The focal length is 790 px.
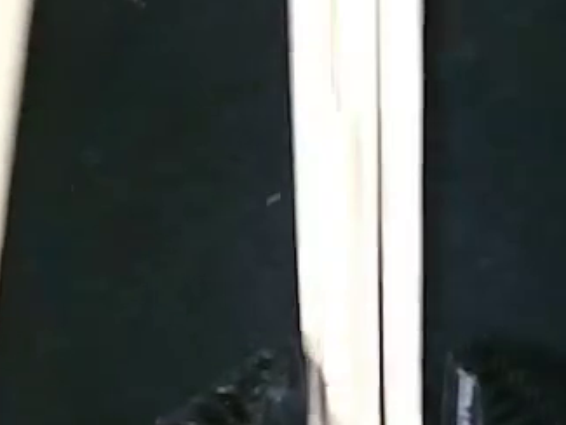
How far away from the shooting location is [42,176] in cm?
11.6

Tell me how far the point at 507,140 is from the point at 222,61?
4.1 centimetres

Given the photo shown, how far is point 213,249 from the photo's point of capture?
11.6cm

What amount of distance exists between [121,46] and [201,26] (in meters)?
0.011

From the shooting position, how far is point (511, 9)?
0.344ft

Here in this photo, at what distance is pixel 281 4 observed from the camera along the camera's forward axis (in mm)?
107

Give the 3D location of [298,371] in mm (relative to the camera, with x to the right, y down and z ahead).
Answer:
(2, 23, 115)

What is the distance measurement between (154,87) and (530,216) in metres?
0.056

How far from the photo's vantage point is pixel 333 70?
0.355 feet

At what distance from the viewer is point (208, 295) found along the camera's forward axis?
11.8 centimetres

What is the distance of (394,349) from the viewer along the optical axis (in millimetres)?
115

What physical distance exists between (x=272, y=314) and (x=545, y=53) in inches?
2.11

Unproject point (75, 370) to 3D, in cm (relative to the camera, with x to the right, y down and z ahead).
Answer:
(-3.1, 2.4, 12.2)

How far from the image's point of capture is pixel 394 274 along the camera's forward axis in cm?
11.4

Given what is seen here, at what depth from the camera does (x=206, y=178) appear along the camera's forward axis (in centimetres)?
11.3

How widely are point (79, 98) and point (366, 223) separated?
43 mm

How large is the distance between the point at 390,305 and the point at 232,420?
28mm

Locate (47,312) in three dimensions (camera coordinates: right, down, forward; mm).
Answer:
(-34, 15, 120)
